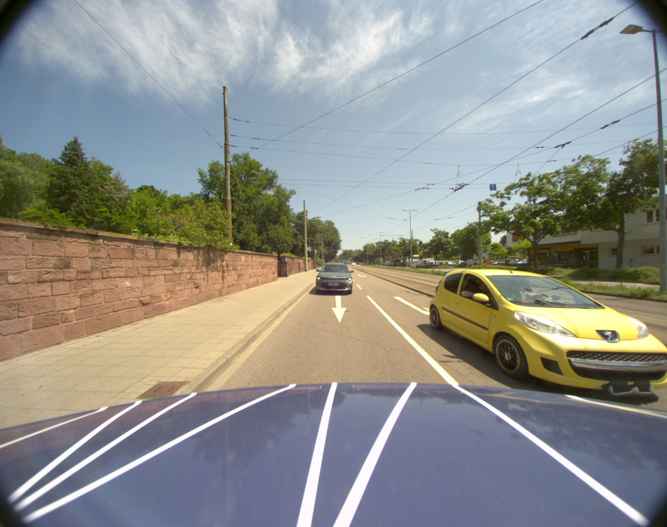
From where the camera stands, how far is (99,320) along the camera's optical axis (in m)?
4.54

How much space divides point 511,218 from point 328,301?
27.0 m

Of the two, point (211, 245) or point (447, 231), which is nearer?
point (211, 245)

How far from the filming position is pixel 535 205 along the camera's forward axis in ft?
86.2

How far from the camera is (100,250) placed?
4.61 metres

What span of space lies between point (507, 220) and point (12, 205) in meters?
51.2

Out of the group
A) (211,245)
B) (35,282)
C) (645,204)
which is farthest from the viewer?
(645,204)

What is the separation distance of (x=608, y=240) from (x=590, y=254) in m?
4.92

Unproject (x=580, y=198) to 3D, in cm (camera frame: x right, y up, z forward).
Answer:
(2108, 580, 2007)

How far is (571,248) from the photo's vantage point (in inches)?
1207

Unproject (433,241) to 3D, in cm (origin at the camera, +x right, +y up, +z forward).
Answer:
(2136, 528, 5074)

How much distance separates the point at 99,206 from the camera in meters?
22.3

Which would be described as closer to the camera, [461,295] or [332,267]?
[461,295]

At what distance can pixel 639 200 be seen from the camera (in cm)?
1807

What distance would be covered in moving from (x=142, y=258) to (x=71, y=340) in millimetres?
2111

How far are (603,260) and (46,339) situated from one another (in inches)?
1672

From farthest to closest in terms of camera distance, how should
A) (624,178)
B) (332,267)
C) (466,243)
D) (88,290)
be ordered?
(466,243) → (624,178) → (332,267) → (88,290)

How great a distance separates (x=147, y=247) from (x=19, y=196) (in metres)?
30.5

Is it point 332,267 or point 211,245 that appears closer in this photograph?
point 211,245

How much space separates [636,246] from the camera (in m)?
24.0

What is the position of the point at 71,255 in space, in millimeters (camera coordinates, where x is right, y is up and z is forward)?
(-4597, 186, 4088)

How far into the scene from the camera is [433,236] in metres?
55.8

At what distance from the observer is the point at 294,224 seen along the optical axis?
4771 cm
